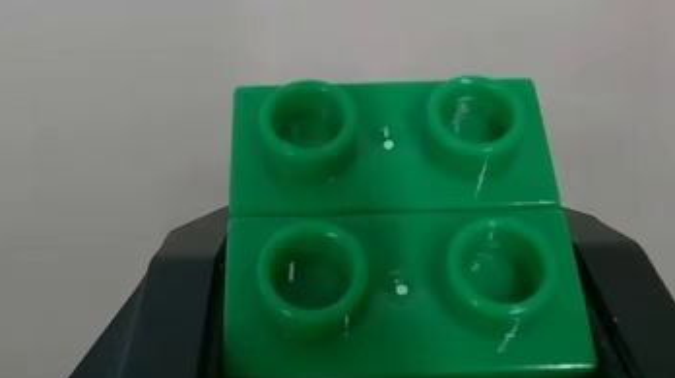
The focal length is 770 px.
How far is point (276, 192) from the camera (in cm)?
7.7
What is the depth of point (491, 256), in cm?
7.3
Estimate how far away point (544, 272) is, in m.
0.069
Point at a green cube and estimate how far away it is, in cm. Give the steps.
Pixel: (408, 330)
Endpoints: (226, 283), (572, 262)
Apparent size = √((572 - 226)² + (283 - 262)²) = 347 px
Real size ≈ 3.3 cm
Distance from the camera = focal length × real size / apparent size = 770 × 3.3 / 347 = 7.3 cm
